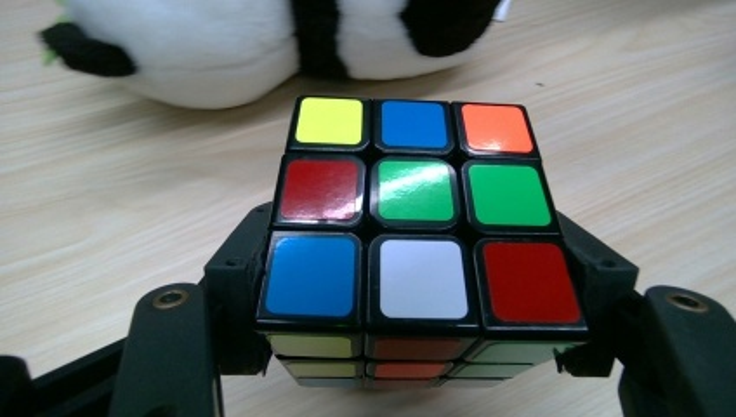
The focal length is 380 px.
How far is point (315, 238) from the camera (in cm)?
6.6
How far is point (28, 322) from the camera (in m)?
0.146
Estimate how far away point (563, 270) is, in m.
0.064
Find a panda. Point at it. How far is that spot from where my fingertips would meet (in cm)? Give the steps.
Where the fingertips would meet: pixel (399, 233), depth ≈ 11.4 cm
Panda: pixel (200, 54), depth ≈ 15.7 cm
Forward = object depth − fingertip depth = 15.7 − 11.4 = 4.3 cm
Right of the fingertips ≈ -8.0 cm
Down from the fingertips ≈ -7.2 cm
Straight-line distance = √(forward² + right² + down²) = √(4.3² + (-8.0)² + (-7.2)²) = 11.6 cm
